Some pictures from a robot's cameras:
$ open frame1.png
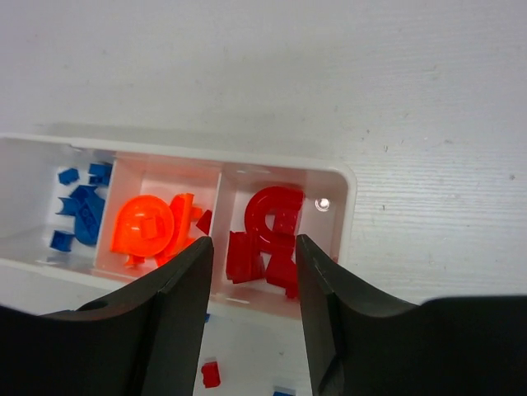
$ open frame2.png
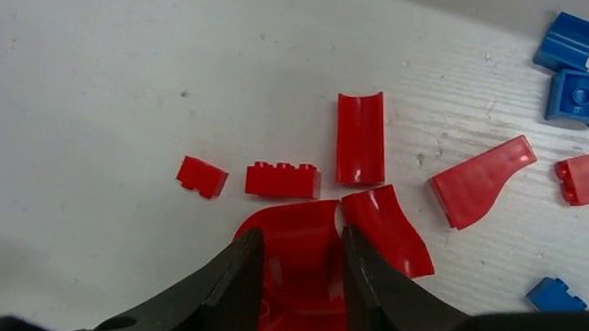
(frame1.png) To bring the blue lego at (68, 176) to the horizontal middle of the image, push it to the right.
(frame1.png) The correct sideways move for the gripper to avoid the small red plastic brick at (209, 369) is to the right.
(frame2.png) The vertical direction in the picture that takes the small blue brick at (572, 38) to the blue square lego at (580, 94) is down.
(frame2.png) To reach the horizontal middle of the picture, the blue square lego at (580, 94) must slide left.
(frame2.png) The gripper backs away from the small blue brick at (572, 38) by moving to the left.
